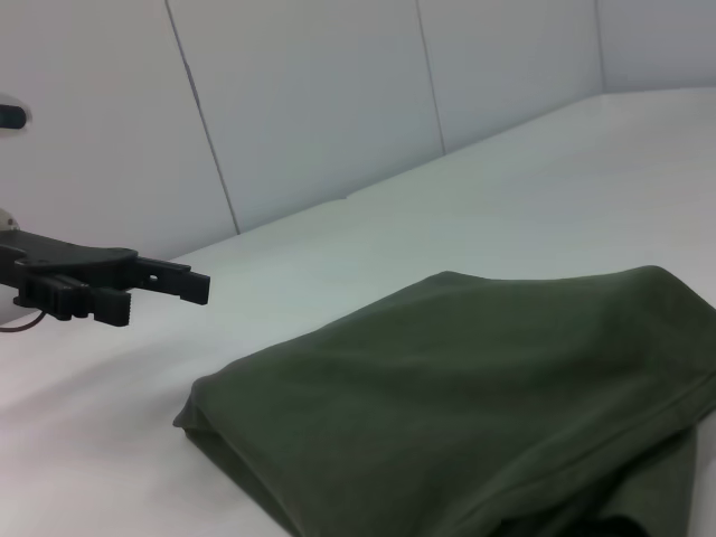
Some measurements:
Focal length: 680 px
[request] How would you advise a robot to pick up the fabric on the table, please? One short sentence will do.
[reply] Pinch a raised fold or edge gently and lift it slowly.
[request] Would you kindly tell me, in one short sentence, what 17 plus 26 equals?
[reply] 17 plus 26 equals 43.
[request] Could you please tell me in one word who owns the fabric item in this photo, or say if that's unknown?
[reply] Unknown.
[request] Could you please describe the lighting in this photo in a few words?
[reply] Fairly even and soft.
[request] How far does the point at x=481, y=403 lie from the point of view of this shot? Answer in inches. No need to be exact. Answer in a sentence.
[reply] From the lens, the point at x=481, y=403 is about 15 inches away.
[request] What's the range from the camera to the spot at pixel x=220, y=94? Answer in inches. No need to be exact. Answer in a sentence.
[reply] Relative to the camera, the spot at pixel x=220, y=94 sits at a depth of 36 inches.
